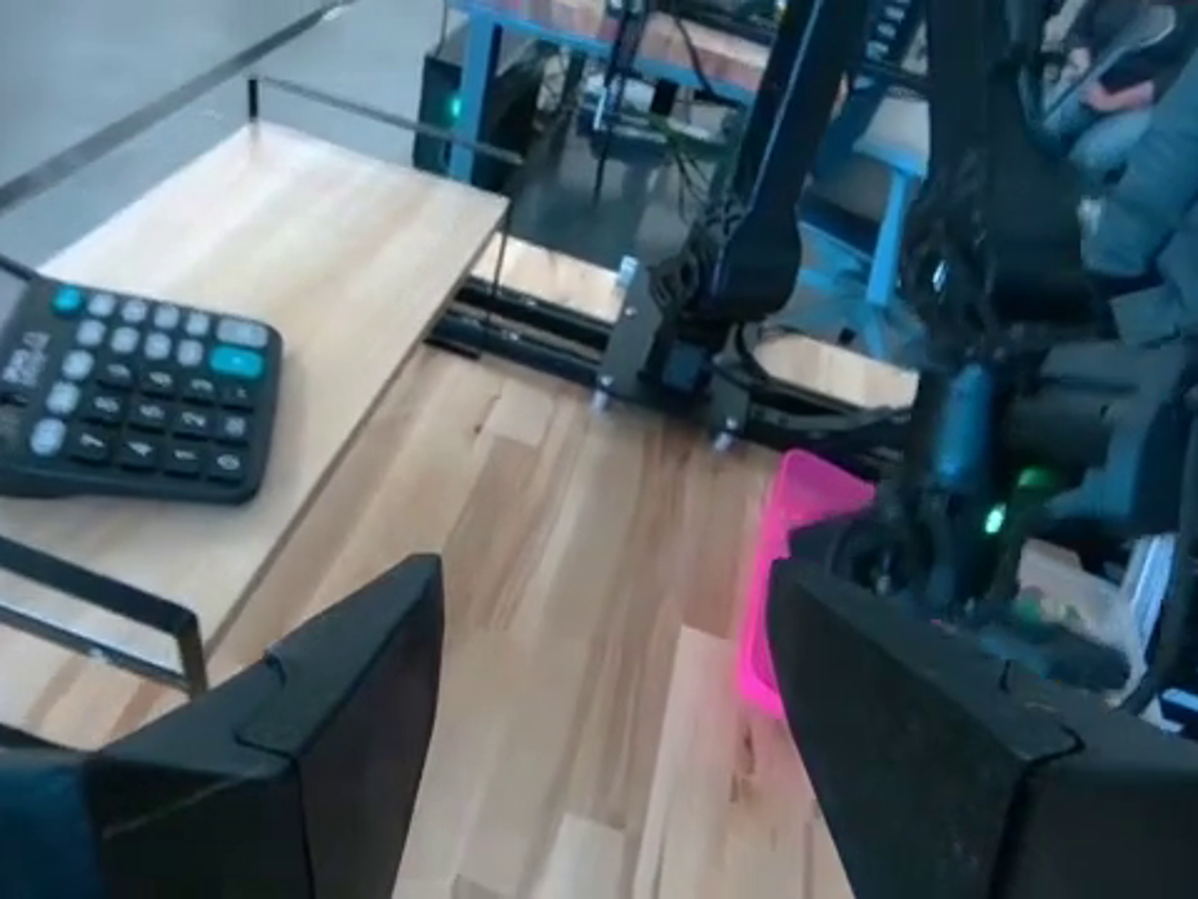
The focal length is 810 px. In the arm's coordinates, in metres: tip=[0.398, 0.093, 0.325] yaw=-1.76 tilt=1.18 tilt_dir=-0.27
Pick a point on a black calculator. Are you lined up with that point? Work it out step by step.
Black calculator: at (61, 388)
Going straight down, the gripper lands: below the image
Offset right in the image ~ -0.187 m
Offset up in the image ~ 0.198 m
Image right, in the arm's axes = (cos(yaw), sin(yaw)) = (cos(-1.76), sin(-1.76)) = (-0.188, -0.982)
Image up, in the arm's axes = (-sin(yaw), cos(yaw)) = (0.982, -0.188)
Move = offset right * image right + offset up * image up = -0.187 * (-0.188, -0.982) + 0.198 * (0.982, -0.188) = (0.230, 0.146) m
Target = tip + move = (0.398, 0.093) + (0.230, 0.146) = (0.628, 0.239) m
Distance to move = sqrt(0.230**2 + 0.146**2) = 0.272 m
Lined up (within 0.02 m)? 0.272 >= 0.02, so no
